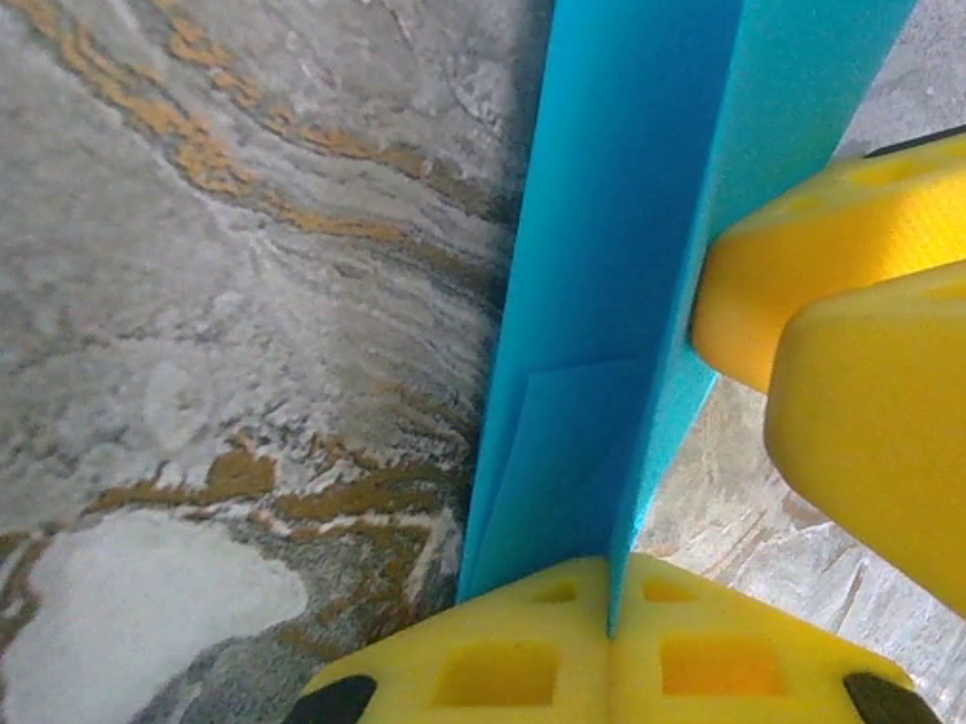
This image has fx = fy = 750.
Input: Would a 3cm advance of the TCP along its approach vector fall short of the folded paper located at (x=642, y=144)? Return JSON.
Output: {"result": false}
